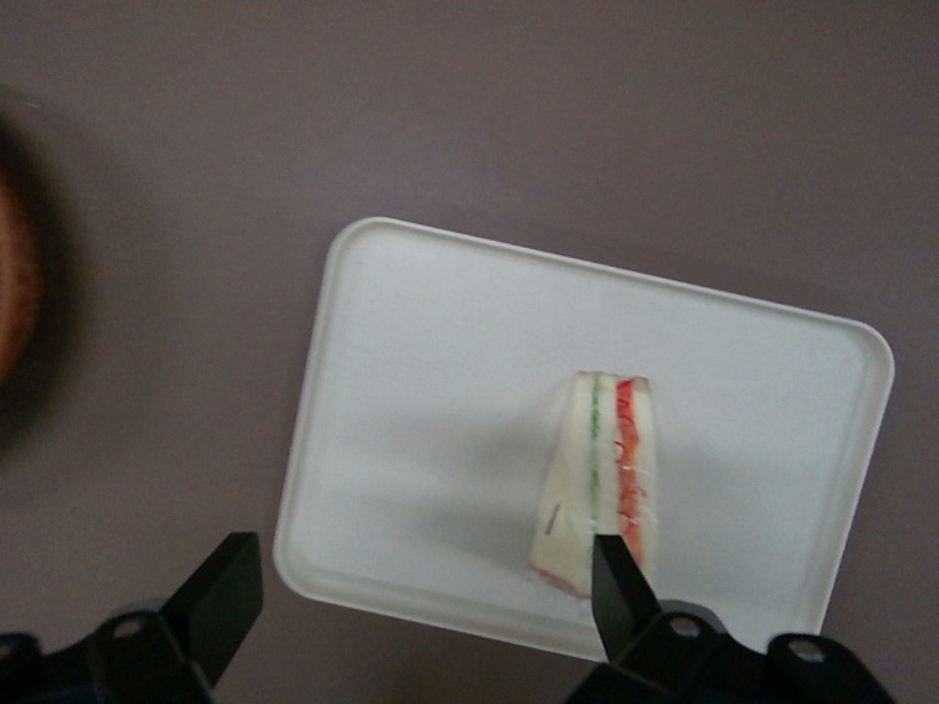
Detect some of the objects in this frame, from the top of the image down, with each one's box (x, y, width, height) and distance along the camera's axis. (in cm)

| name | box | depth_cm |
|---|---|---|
| brown round object | [0, 172, 41, 211] | 33.8 |
| white rectangular tray | [274, 219, 620, 440] | 38.5 |
| wrapped sandwich | [530, 373, 127, 224] | 35.1 |

